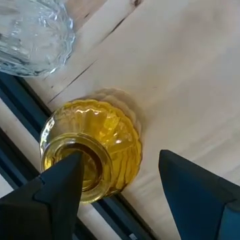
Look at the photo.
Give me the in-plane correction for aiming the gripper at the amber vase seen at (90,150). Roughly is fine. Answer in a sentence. The planar move that aligns the end effector with the amber vase seen at (90,150) is 2 centimeters left and 0 centimeters up.
